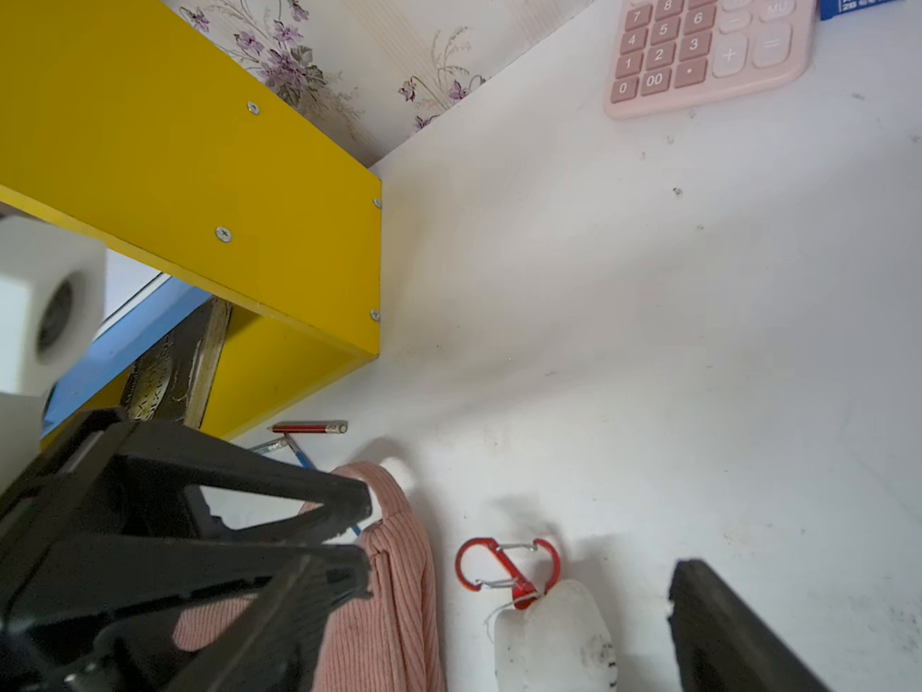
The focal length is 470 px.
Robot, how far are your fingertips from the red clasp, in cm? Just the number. 16.1
